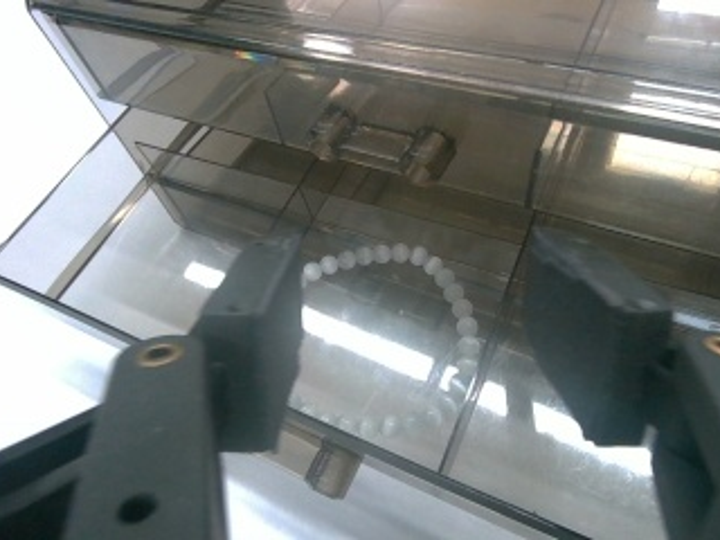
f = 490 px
Find the distance between the point at [424, 75] and the camera. In centimetres, please.
Answer: 10.2 centimetres
Find the distance between the point at [446, 64] and the camera. In centimetres, please.
Answer: 10.3 centimetres
Find the distance between the point at [403, 491] and the camera. In centimetres, please.
Answer: 15.2 centimetres
Find the distance between the point at [280, 131] and the camera. In centimetres, please.
Answer: 13.8 centimetres
Find the distance between the point at [253, 55] and the camera. In centimetres, please.
Answer: 12.1 centimetres
Find the distance between the point at [403, 511] and the camera. In centimetres, please.
Answer: 14.9 centimetres
